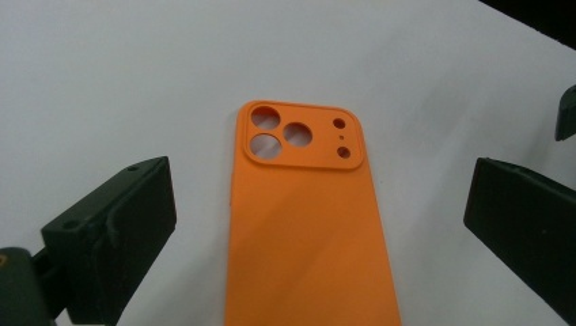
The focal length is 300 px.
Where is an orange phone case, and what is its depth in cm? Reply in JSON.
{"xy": [310, 273], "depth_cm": 13.1}
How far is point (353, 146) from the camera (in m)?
0.17
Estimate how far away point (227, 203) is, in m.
0.15
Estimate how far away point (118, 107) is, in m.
0.17
